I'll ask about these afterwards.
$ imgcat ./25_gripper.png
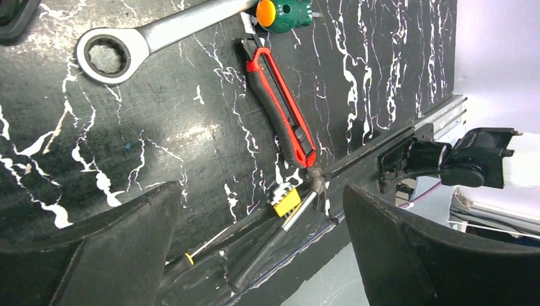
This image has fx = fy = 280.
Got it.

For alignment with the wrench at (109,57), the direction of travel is left.
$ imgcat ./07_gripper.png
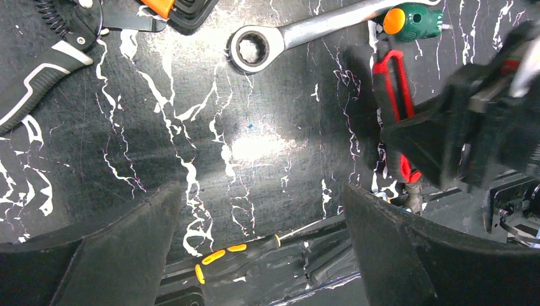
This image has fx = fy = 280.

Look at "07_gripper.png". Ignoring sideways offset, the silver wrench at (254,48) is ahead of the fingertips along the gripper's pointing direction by 13cm.
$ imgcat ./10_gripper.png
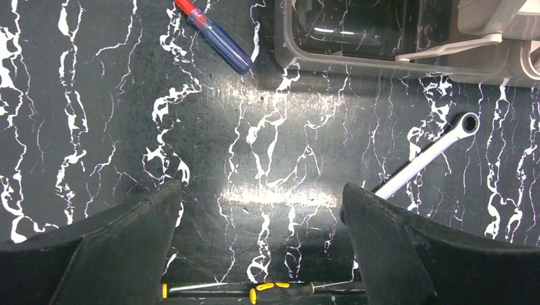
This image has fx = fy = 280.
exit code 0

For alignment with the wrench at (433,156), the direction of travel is right.
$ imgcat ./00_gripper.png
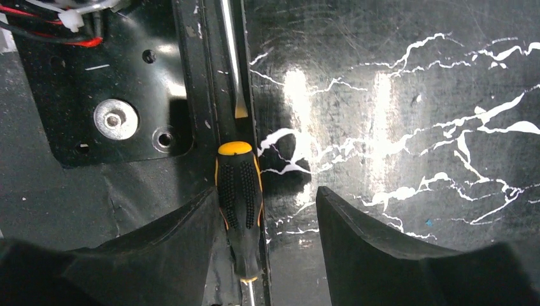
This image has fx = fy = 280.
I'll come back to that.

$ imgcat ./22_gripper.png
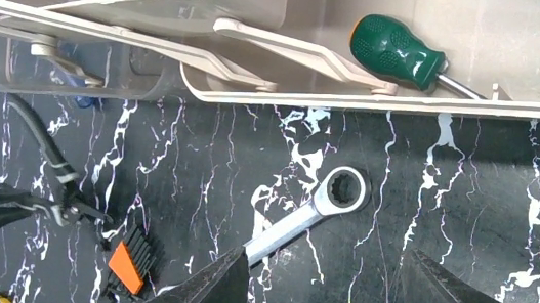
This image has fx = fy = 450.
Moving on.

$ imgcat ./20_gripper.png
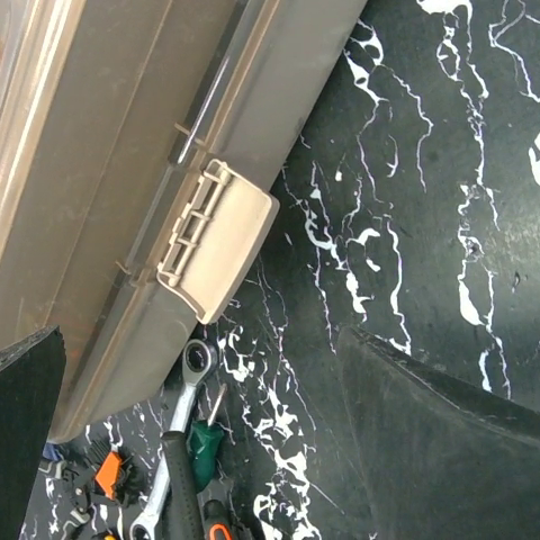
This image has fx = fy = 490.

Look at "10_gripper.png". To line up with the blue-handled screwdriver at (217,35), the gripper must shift left.
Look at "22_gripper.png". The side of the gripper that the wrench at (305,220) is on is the left.
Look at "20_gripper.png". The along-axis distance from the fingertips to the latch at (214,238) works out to 13cm.
